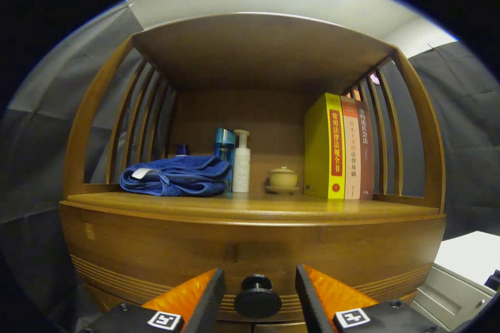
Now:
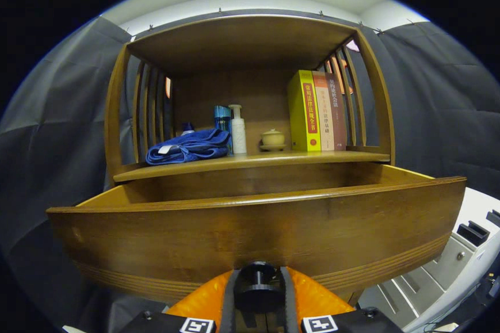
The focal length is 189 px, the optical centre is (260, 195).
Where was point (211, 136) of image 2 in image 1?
[205, 165]
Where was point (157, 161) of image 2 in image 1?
[130, 187]
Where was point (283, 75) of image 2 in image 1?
[302, 101]
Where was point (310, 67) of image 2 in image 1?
[336, 92]
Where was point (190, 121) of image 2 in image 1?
[186, 143]
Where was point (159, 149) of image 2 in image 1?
[133, 172]
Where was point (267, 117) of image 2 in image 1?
[278, 150]
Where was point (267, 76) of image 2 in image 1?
[285, 101]
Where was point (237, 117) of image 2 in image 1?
[242, 146]
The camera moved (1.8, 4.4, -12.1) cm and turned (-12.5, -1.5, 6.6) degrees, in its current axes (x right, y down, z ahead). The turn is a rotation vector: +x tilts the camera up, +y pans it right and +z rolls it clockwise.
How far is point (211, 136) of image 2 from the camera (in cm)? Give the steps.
Same point in image 1: (205, 165)
Lens distortion: too large to triangulate
Depth by eye ≈ 43.3 cm
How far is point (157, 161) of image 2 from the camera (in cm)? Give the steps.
Same point in image 1: (130, 187)
Lens distortion: too large to triangulate
Depth by eye ≈ 39.6 cm
